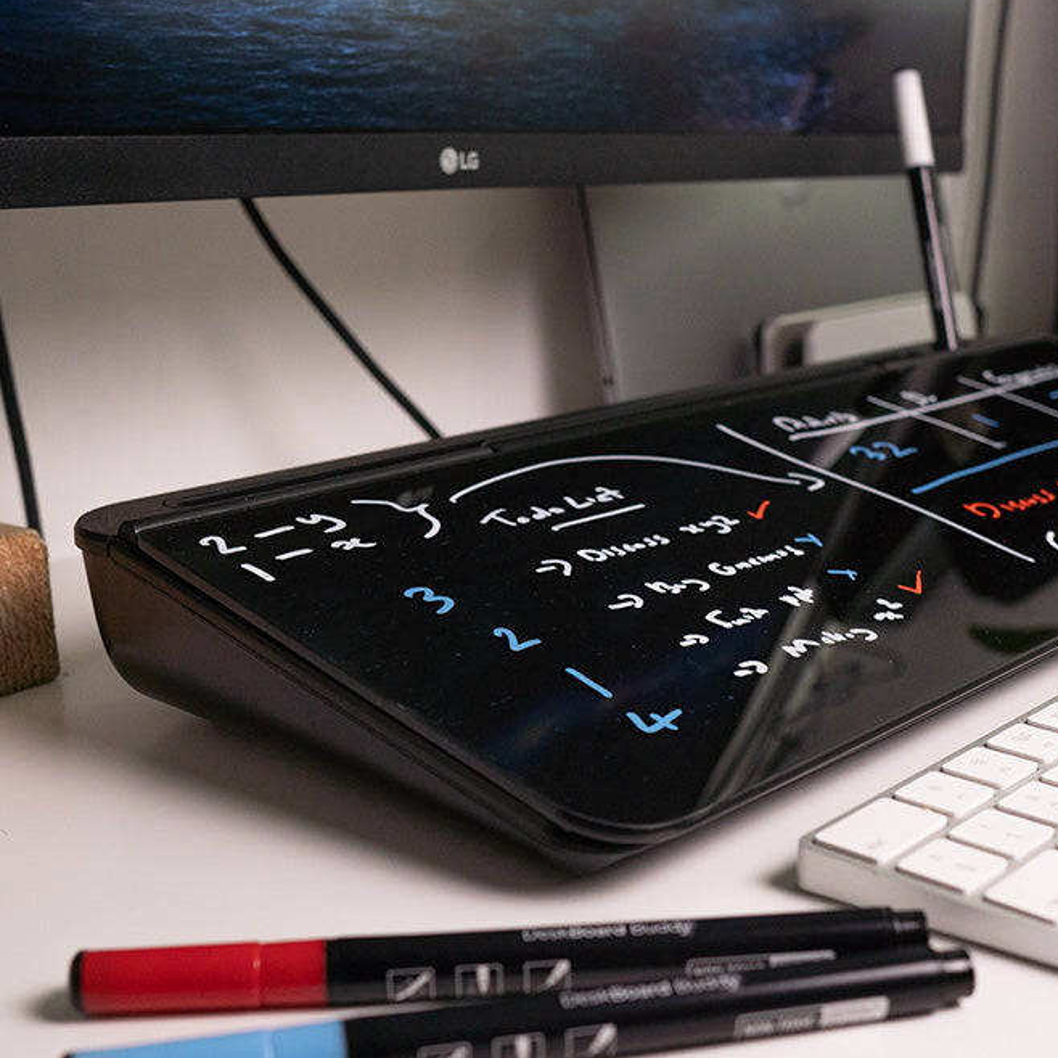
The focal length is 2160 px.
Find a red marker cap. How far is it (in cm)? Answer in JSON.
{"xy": [198, 978], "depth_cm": 34.4}
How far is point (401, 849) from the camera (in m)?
0.400
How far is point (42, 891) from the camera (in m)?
0.388
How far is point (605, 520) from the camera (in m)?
0.492
